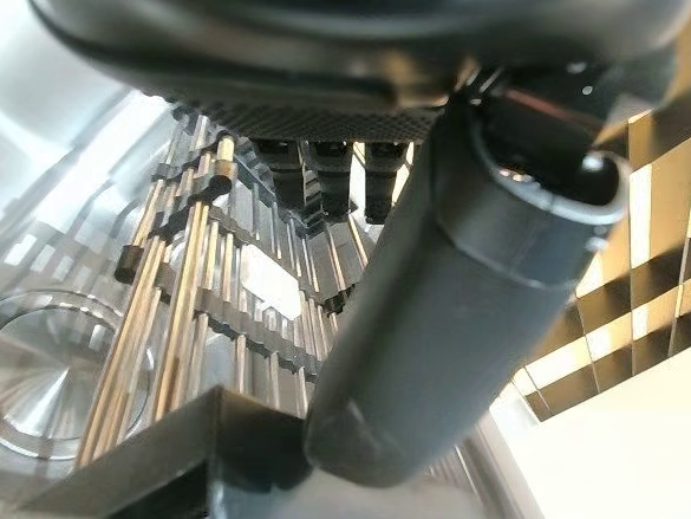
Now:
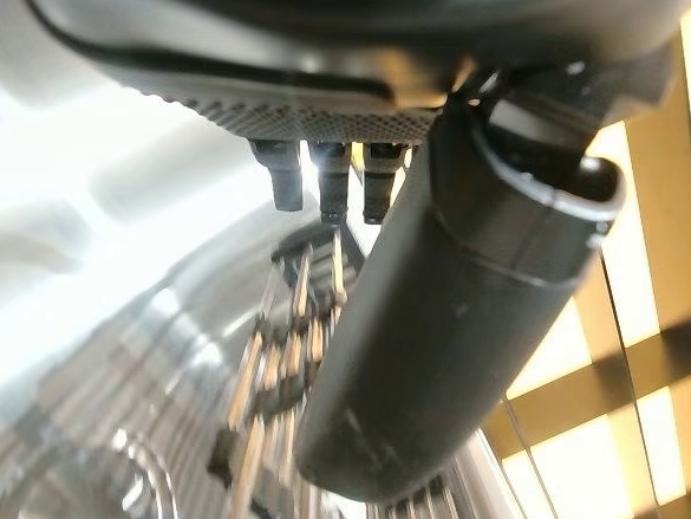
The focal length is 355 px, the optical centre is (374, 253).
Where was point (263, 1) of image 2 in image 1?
on the gripper
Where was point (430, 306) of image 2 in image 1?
on the gripper
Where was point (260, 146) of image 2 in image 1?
on the gripper
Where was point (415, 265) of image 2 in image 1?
on the gripper
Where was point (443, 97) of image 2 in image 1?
on the gripper
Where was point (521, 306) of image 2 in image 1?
on the gripper
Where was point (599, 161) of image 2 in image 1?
on the gripper
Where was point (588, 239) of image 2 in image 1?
on the gripper
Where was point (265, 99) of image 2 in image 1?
on the gripper
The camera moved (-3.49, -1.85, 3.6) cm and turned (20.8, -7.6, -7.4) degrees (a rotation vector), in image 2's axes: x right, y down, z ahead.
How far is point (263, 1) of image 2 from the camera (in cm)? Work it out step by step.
Same point in image 1: it moves with the camera, so can't triangulate
Estimated depth ≈ 4.2 cm
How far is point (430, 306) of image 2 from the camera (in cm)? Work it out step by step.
Same point in image 1: it moves with the camera, so can't triangulate
Estimated depth ≈ 5.4 cm
